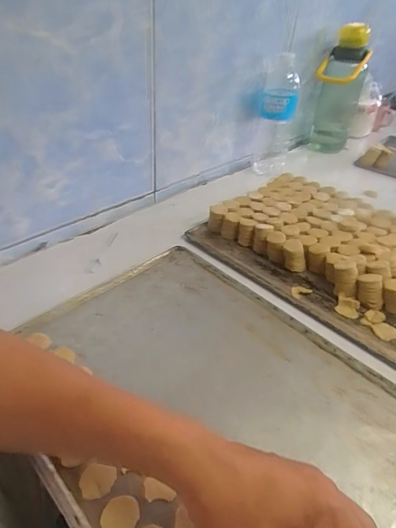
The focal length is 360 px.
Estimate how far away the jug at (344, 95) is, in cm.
93.2
